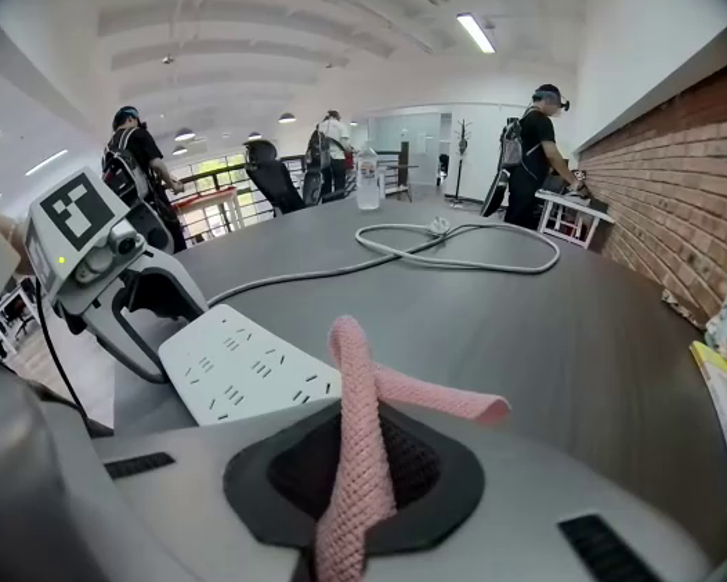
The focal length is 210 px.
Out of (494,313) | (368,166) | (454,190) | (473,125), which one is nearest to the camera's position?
(494,313)

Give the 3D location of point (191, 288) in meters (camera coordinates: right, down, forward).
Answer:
(-0.192, -0.004, 0.194)

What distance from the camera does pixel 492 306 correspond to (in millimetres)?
226

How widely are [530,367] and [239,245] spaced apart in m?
0.539

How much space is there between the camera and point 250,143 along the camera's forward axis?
1.147 m

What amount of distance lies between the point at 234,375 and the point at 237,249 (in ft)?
1.202

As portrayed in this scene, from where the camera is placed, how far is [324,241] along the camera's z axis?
16.23 inches

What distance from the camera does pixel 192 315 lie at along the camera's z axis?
0.631 feet

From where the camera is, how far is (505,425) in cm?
11.8

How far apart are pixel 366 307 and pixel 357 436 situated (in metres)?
0.165

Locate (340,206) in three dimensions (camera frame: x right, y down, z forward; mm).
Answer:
(-77, -287, 679)

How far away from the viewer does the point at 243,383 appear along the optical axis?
0.122m

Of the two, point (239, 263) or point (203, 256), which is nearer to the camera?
point (239, 263)

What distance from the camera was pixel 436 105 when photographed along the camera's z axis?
390.8cm

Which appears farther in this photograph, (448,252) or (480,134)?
(480,134)

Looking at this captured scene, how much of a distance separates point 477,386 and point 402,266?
202 millimetres

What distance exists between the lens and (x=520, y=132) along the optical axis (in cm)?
113.4

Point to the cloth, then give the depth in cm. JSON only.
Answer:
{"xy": [361, 412], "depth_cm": 8.2}
